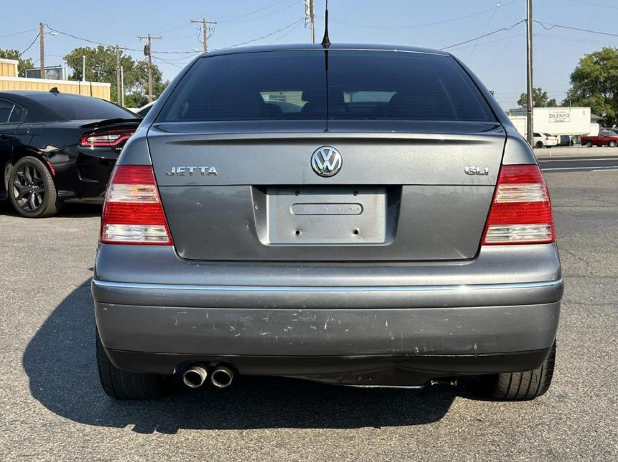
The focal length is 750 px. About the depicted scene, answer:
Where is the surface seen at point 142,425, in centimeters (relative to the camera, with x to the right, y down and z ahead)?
(-71, 83, 320)

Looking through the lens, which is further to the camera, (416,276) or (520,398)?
(520,398)

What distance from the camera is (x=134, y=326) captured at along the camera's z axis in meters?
2.66

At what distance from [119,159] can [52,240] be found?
534 cm

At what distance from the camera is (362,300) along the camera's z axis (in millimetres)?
2584

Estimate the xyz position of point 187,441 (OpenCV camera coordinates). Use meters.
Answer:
(-0.49, 0.85, 3.04)

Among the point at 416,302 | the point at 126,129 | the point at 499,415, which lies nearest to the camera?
the point at 416,302

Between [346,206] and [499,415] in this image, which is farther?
[499,415]

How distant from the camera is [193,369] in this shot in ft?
9.07

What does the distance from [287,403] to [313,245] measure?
1.07m

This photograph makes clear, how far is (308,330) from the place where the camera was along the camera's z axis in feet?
8.53

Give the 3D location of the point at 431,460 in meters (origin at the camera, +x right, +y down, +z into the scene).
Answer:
(0.47, 0.88, 2.86)

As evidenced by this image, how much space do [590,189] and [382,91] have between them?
12.0m

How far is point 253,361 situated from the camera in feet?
8.77

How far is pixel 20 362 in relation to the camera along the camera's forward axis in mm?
4038

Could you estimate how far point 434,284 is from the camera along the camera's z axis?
2.61 m

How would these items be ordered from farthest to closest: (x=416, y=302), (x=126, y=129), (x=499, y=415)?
(x=126, y=129)
(x=499, y=415)
(x=416, y=302)

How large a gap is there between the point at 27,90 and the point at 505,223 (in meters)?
8.52

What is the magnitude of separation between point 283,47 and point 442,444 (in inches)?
78.7

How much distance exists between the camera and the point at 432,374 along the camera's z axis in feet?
9.01

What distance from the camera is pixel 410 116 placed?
2.94 m

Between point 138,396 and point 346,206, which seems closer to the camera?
point 346,206

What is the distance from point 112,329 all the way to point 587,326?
3218mm
